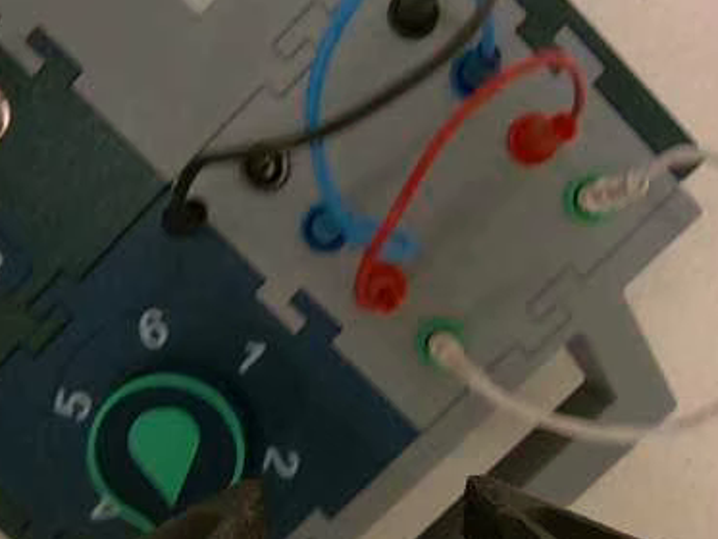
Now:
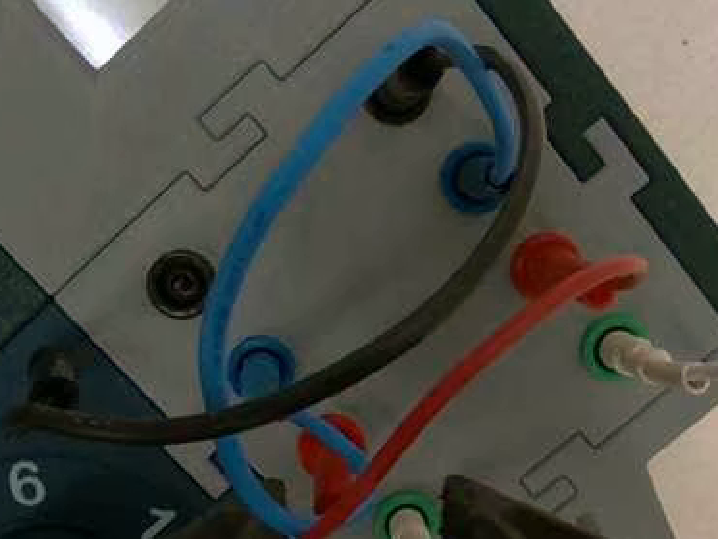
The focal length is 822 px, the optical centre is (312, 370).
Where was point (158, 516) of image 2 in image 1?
[251, 350]
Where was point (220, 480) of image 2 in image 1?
[298, 318]
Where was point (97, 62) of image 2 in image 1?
[199, 10]
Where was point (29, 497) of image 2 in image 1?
[155, 340]
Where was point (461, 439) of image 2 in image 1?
[478, 278]
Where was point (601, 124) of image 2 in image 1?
[566, 29]
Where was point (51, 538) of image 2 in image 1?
[173, 367]
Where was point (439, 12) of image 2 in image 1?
out of view
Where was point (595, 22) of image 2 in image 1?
out of view
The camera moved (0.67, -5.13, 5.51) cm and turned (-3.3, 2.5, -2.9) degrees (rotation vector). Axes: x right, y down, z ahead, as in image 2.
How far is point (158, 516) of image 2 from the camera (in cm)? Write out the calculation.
Match in image 1: (251, 350)
Lens distortion: small
Without the rotation = (251, 350) rotated by (3.3, -2.5, 2.9) degrees = (217, 298)
Disparity in y = 298 - 516 = -218 px
Pixels from centre = 298 - 370 = -72 px
Depth = (focal length * move down - pixels from centre * move ahead) / disparity = (822 * (-5.13) - (-72) * 5.51) / (-218) = (-4216.86 - (-396.72)) / (-218) = -3820.14 / (-218) = 17.5 cm
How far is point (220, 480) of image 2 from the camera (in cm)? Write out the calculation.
Match in image 1: (298, 318)
Lens distortion: small
Without the rotation = (298, 318) rotated by (3.3, -2.5, 2.9) degrees = (266, 269)
Disparity in y = 269 - 480 = -211 px
Pixels from centre = 269 - 370 = -101 px
Depth = (focal length * move down - pixels from centre * move ahead) / disparity = (822 * (-5.13) - (-101) * 5.51) / (-211) = (-4216.86 - (-556.51)) / (-211) = -3660.35 / (-211) = 17.3 cm
